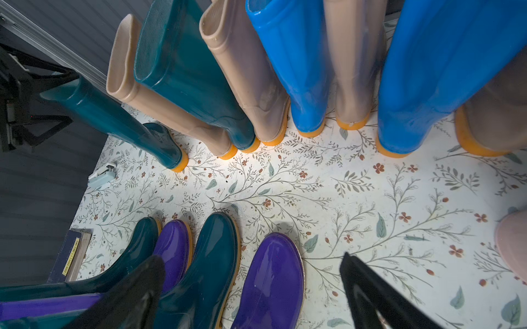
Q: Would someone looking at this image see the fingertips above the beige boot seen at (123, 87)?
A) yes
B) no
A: B
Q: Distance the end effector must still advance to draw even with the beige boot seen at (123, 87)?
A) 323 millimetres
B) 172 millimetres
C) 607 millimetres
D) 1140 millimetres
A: B
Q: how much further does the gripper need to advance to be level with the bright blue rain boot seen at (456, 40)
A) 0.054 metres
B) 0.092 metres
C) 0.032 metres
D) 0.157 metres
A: B
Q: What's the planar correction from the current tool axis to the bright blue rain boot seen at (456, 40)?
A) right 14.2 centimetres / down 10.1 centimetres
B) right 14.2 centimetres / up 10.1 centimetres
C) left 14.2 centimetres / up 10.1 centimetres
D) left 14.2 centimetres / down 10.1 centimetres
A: B
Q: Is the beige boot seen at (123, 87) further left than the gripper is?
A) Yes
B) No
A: A
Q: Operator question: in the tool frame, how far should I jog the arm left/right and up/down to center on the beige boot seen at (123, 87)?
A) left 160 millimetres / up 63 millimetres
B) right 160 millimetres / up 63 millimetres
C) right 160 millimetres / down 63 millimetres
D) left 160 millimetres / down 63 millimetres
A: A
